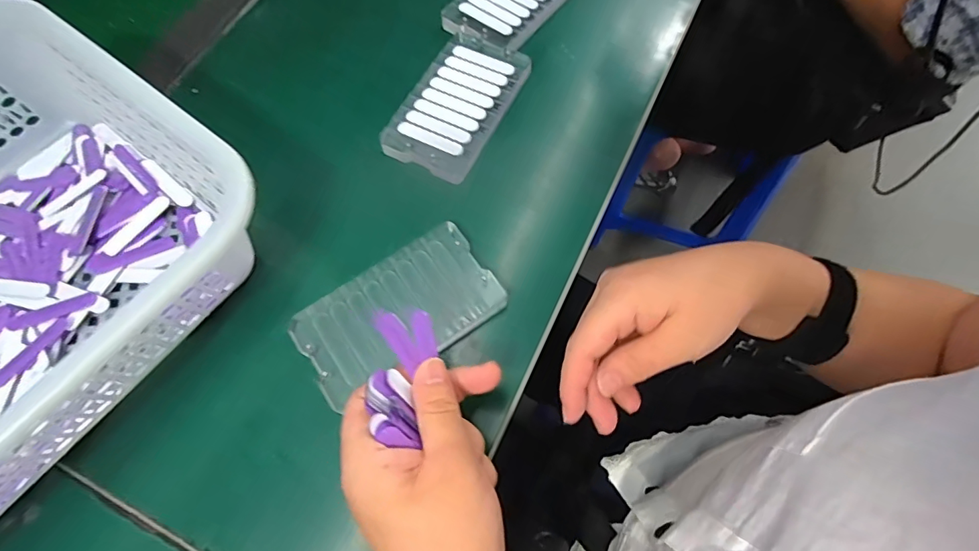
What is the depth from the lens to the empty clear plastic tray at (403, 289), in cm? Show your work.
Opposite edges: (317, 380), (492, 272)
Physical span across the line of sight ≈ 12.7 cm
Span in pixels = sqrt((492 - 317)^2 + (380 - 272)^2) = 206 px
Focal length ≈ 480 px
Depth = focal length * physical span / span in pixels = 480 * 12.7 / 206 = 29.6 cm
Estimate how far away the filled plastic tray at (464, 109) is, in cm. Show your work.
Opposite edges: (494, 46), (419, 166)
Physical span across the line of sight ≈ 10.5 cm
Span in pixels = sqrt((494 - 419)^2 + (166 - 46)^2) = 142 px
Depth = focal length * physical span / span in pixels = 480 * 10.5 / 142 = 35.5 cm
